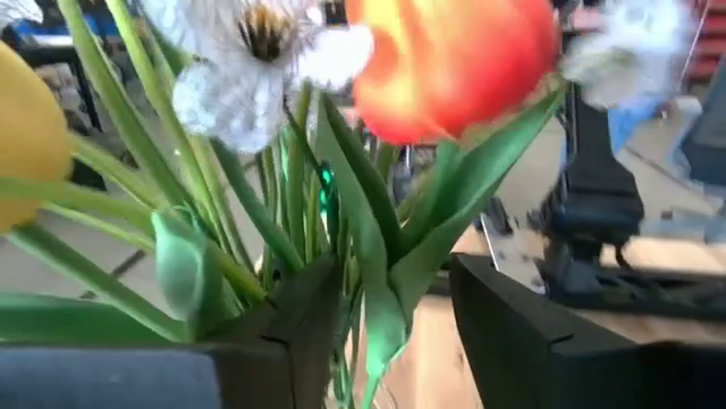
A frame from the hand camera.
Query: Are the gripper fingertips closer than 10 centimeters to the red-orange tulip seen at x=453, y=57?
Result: yes
